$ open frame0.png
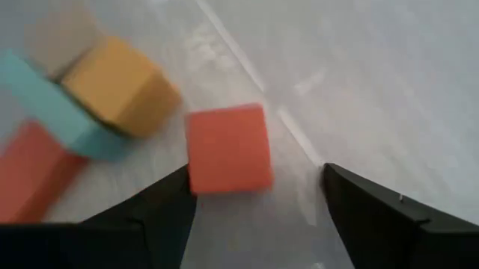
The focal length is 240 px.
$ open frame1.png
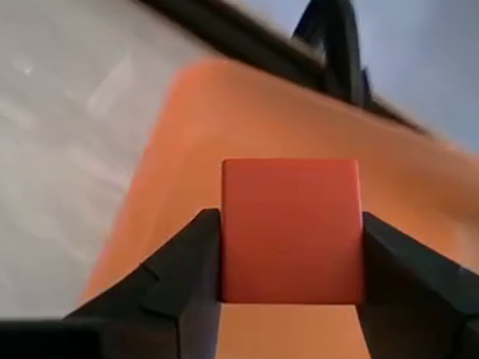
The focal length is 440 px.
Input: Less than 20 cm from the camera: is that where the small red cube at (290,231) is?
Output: yes
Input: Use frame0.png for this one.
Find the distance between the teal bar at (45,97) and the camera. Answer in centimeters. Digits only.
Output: 10.0
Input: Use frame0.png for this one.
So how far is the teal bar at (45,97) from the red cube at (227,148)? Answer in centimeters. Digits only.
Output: 8.1
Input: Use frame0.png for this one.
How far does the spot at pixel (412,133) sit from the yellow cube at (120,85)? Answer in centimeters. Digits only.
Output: 13.6
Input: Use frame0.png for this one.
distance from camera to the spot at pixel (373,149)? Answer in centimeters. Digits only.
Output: 11.6
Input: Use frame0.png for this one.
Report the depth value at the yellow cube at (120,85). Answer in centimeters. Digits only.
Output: 9.8
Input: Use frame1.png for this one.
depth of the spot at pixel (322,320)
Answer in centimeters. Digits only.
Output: 24.4
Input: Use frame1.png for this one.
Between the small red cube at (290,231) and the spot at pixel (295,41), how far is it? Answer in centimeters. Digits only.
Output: 19.9
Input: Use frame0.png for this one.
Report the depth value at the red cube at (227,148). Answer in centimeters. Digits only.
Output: 8.7
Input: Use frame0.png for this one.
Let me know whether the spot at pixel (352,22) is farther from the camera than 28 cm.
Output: no
